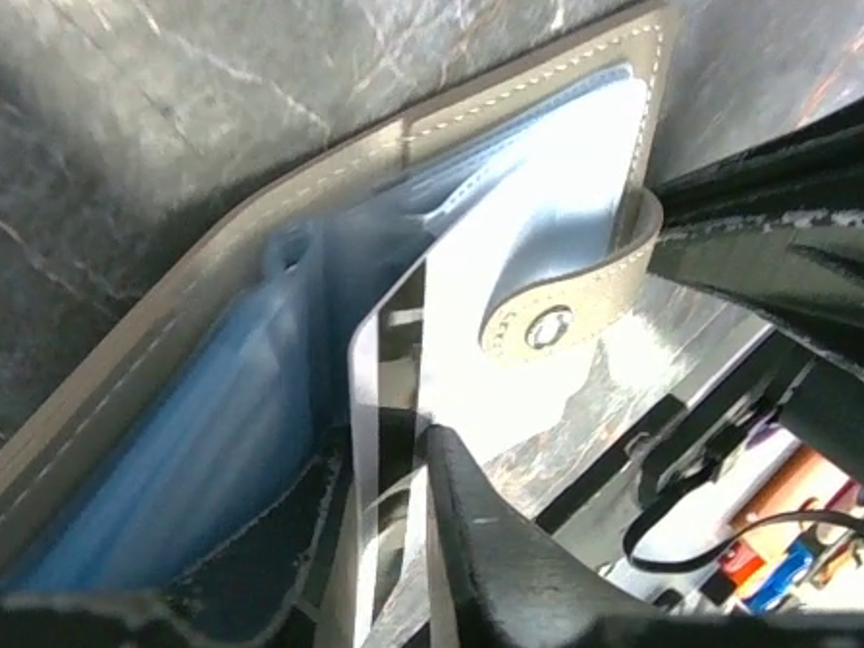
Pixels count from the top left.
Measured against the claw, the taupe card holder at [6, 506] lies left.
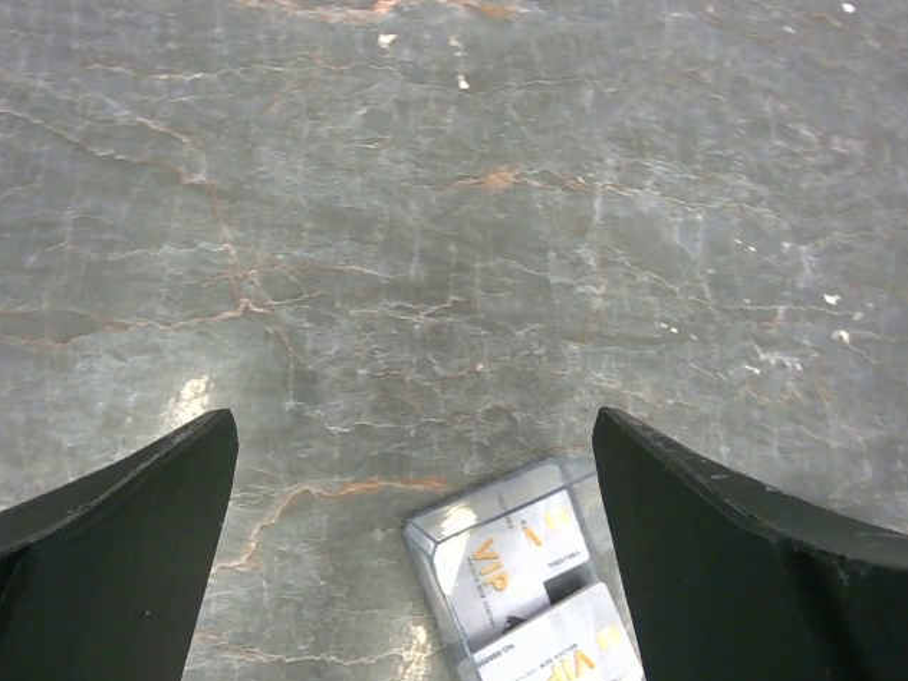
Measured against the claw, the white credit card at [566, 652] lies right.
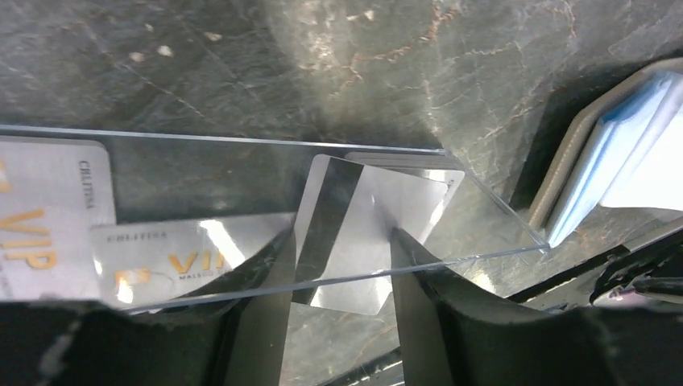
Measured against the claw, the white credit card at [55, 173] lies left.
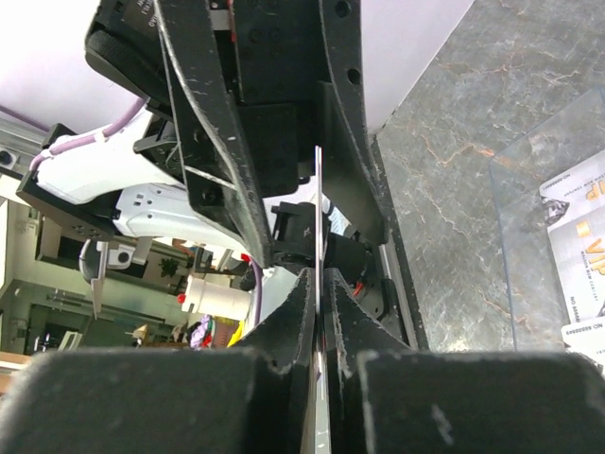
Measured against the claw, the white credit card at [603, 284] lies right.
